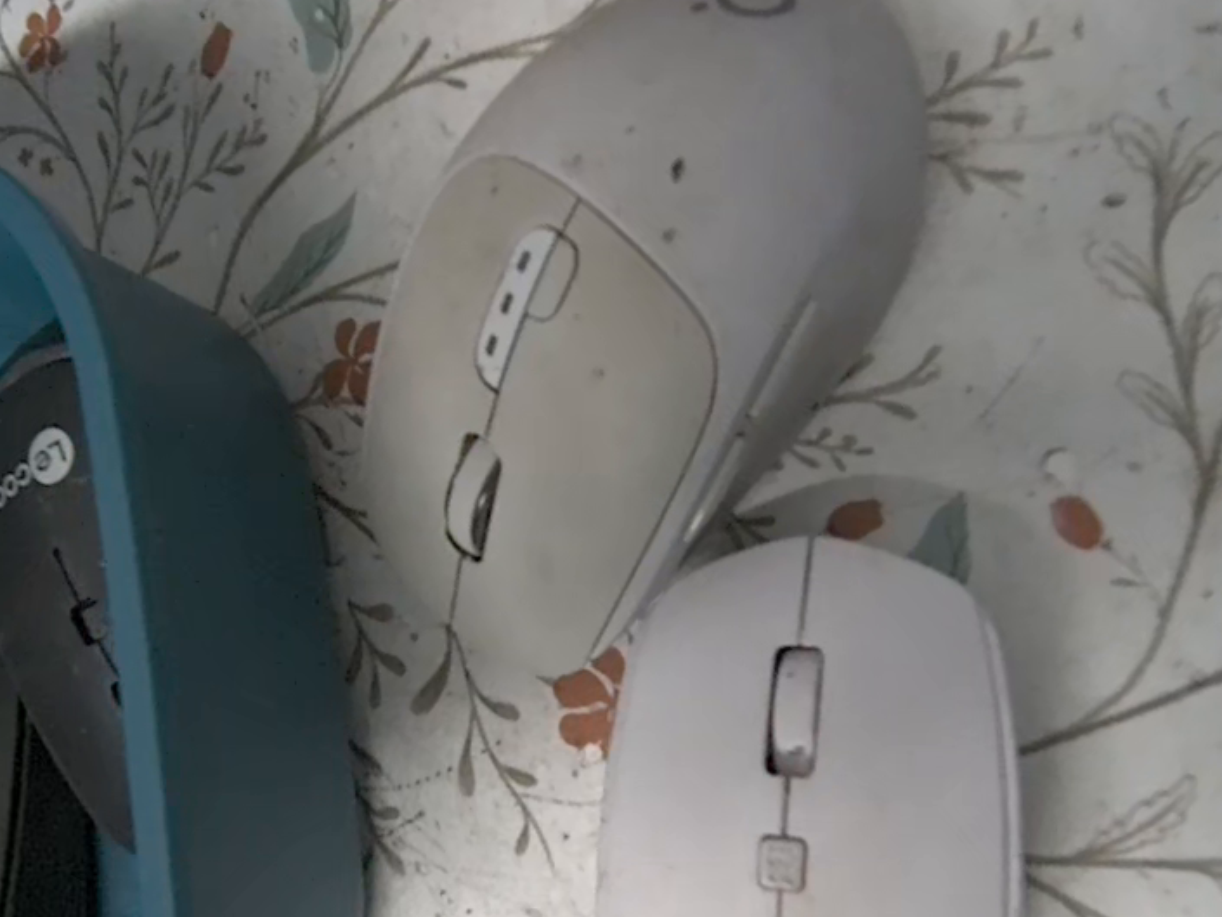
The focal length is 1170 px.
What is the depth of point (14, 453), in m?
0.205
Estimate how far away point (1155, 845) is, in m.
0.162
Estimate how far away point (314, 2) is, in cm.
22.0
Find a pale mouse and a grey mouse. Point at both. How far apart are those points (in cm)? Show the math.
Pale mouse: pixel (813, 881), depth ~ 15.3 cm
Grey mouse: pixel (640, 309), depth ~ 15.3 cm
Gap across the image ~ 7.3 cm
Depth gap = 15.3 - 15.3 = 0.0 cm
Straight-line distance = sqrt(gap across the image**2 + depth gap**2) = sqrt(7.3**2 + 0.0**2) = 7.3 cm
